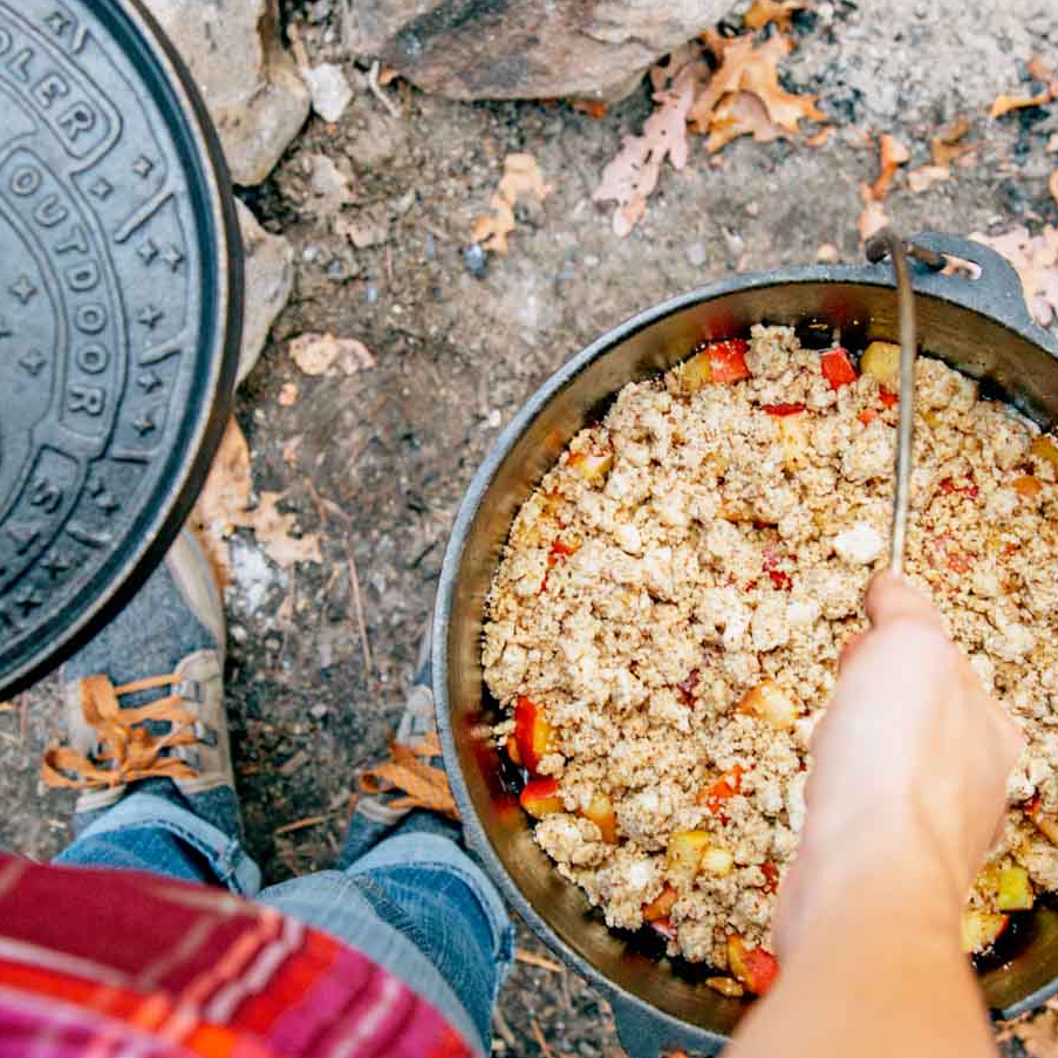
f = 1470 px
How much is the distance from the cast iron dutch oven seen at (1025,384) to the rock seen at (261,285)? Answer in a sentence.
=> The distance separating the cast iron dutch oven seen at (1025,384) and the rock seen at (261,285) is roughly 34.8 cm.
